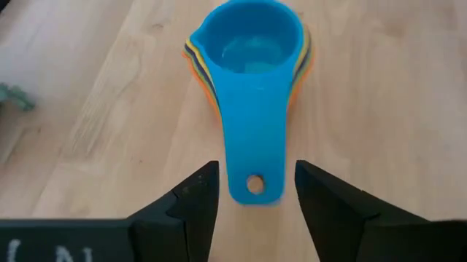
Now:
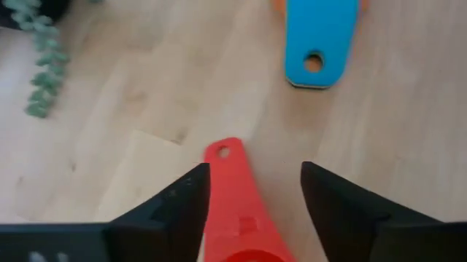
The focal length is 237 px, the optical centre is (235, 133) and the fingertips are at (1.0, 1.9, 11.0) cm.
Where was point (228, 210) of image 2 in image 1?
out of view
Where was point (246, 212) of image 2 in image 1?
out of view
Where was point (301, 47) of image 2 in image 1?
[242, 171]
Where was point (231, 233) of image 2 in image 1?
out of view
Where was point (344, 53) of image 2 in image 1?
[281, 173]
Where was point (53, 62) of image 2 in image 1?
out of view
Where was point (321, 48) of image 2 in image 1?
[260, 171]
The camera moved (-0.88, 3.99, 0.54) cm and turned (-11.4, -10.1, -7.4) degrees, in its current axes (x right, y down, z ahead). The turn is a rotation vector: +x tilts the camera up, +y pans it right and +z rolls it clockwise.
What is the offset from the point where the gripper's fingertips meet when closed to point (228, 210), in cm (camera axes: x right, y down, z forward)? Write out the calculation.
Match in image 1: out of view, so can't triangulate
Depth ≈ 14.6 cm
Right of the camera = (x − centre x) × depth ÷ focal length = (228 − 235) × 14.6 ÷ 237 = -0.4 cm
Down from the camera = (y − centre y) × depth ÷ focal length = (210 − 133) × 14.6 ÷ 237 = 4.7 cm
From the fingertips = (right, down, depth) − fingertips = (-0.4, 4.7, 14.6) − (1.0, 1.9, 11.0) = (-1.4, 2.8, 3.6) cm
Between the fingers? no
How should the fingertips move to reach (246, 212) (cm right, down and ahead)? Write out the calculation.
Match in image 1: out of view, so can't triangulate
Depth ≈ 14.4 cm
Right of the camera = (x − centre x) × depth ÷ focal length = (246 − 235) × 14.4 ÷ 237 = 0.7 cm
Down from the camera = (y − centre y) × depth ÷ focal length = (212 − 133) × 14.4 ÷ 237 = 4.8 cm
From the fingertips = (right, down, depth) − fingertips = (0.7, 4.8, 14.4) − (1.0, 1.9, 11.0) = (-0.3, 2.9, 3.4) cm
Between the fingers? no
